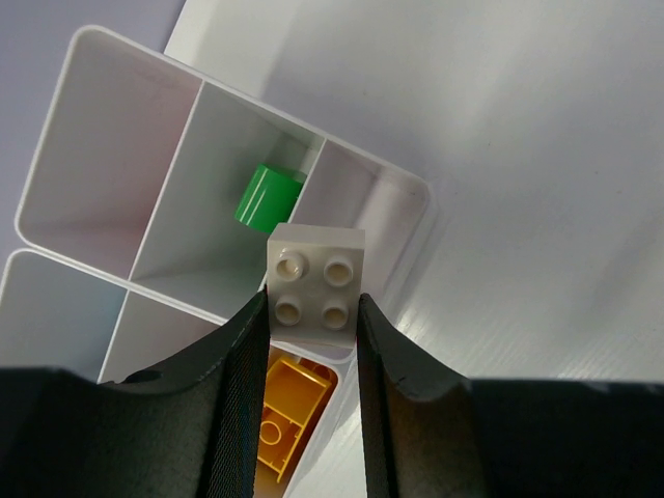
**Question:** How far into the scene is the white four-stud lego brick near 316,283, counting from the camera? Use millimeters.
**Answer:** Approximately 139 millimeters.

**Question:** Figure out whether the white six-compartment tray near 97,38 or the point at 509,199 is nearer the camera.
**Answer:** The white six-compartment tray near 97,38.

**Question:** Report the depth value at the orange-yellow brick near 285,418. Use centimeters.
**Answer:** Approximately 21.4 centimeters.

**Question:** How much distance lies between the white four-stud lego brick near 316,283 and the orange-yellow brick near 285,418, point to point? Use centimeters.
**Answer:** Approximately 10.9 centimeters.

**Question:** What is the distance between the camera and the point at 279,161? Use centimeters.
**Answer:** Approximately 24.4 centimeters.

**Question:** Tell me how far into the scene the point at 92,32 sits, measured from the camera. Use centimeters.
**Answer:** Approximately 15.8 centimeters.

